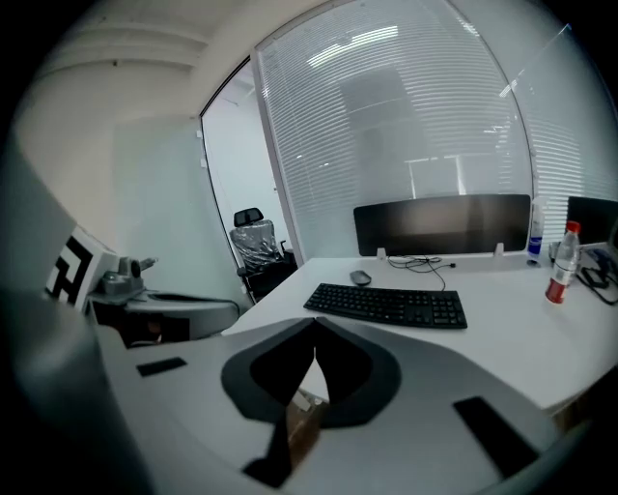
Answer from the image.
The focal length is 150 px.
The spot at 239,242 — depth (centimetres)? Just the number. Answer: 149.2
What is the distance between the camera and the spot at 218,253 (centimetres)? Just the number. Answer: 130.1
How far into the scene is the spot at 272,157, counting from the camera (centimetres)? Just the number. Answer: 75.7
Who's closer to the camera, the spot at 302,236 or the spot at 416,247? Answer: spot at 416,247
